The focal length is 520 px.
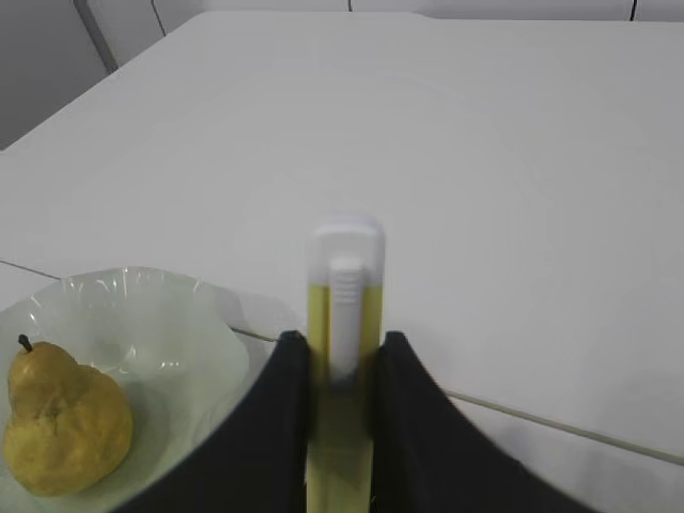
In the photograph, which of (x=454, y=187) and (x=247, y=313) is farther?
(x=454, y=187)

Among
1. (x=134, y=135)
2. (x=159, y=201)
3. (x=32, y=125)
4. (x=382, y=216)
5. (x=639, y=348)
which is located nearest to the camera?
(x=639, y=348)

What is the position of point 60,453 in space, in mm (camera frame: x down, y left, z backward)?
(119, 154, -288)

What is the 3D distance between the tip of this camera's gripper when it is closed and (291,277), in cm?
31.4

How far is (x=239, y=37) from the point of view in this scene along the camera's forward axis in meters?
0.846

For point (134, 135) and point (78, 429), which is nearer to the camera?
point (78, 429)

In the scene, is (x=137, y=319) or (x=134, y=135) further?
(x=134, y=135)

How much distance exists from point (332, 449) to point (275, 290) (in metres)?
0.317

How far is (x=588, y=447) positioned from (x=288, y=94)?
0.528 meters

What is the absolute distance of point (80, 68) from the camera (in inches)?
44.63

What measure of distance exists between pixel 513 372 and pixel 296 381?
0.276 meters

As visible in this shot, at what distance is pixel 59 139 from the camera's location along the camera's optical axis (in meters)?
0.689

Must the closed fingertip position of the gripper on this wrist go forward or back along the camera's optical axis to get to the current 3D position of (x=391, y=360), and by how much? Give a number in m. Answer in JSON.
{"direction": "back", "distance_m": 0.021}

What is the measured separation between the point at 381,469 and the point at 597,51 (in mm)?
647

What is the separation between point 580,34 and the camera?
2.154 feet

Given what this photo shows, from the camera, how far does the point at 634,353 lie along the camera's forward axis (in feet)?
1.089

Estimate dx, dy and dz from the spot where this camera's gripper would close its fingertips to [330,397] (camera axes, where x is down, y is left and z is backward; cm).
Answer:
(0.8, 0.2, 1.2)

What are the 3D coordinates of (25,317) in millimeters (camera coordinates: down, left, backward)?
(58, 225, -373)

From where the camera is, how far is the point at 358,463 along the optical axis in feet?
0.372

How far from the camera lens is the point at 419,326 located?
0.374m

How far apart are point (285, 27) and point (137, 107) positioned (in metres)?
0.278

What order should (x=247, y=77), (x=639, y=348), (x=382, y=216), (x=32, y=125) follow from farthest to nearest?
(x=32, y=125) → (x=247, y=77) → (x=382, y=216) → (x=639, y=348)

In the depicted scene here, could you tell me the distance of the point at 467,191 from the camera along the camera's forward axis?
0.475 metres

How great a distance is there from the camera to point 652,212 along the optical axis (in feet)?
1.371

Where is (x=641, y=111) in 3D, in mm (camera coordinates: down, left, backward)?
(-122, -291, -517)

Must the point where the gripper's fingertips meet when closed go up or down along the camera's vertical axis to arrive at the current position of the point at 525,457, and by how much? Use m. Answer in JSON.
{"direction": "down", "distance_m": 0.099}

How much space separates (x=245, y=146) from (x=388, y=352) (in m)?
0.524
